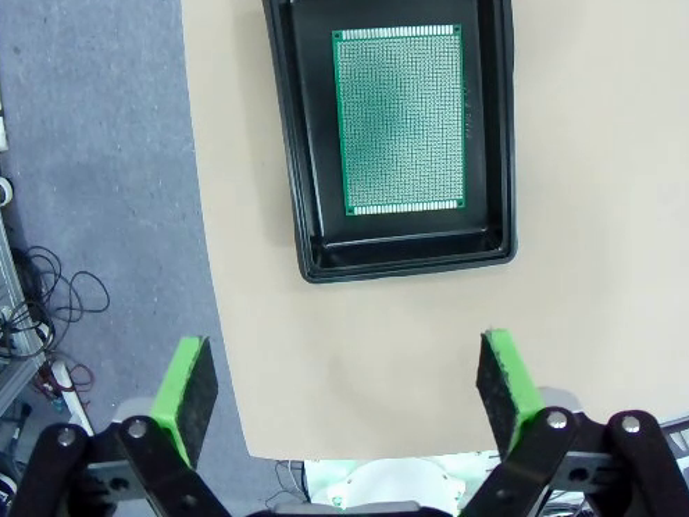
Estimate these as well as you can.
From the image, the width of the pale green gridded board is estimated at 7.9 centimeters.
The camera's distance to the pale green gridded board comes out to 30.2 centimeters.
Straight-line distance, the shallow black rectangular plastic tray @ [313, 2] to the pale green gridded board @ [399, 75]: 7.0 centimeters.
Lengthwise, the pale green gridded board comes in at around 11.9 centimeters.
